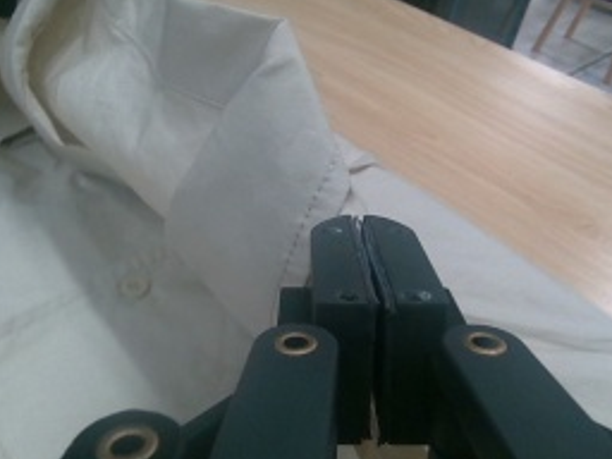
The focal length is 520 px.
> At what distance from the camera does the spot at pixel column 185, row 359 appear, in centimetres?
Depth: 18.5 cm.
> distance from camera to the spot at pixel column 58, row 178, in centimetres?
About 25.3 cm from the camera.
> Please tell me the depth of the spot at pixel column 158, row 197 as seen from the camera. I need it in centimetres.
Estimated at 18.2 cm.
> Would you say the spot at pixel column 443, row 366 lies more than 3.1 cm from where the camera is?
yes
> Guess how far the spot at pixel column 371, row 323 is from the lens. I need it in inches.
Somewhere near 3.1 in.
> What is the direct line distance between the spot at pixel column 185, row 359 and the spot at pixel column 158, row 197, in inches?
Close to 2.3 in.
